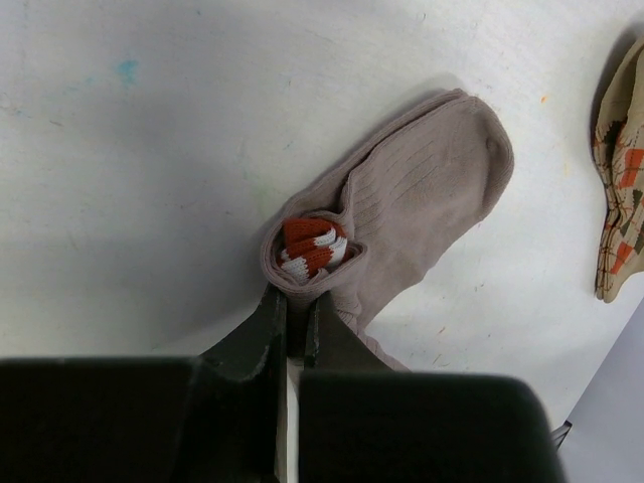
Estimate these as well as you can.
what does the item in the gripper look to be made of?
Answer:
soft ribbed knit fabric
Estimate the camera's range to point x=532, y=216. No need to be exact.
Answer:
27 centimeters.
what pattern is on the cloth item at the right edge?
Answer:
It has a plaid check pattern with orange-red squares on tan.
Compared with point x=368, y=282, is point x=397, y=343 farther from the camera? (Y/N)
Answer:
Y.
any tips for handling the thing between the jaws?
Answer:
pinch a thick fold, lift gently
Could you estimate how far point x=435, y=86 is from the camera? No need to be exact.
Answer:
16 centimeters.
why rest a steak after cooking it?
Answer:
so it keeps its juices
Give me the range from the camera to the grey-brown sock at x=423, y=191. No need to be exact.
Answer:
18 centimeters.
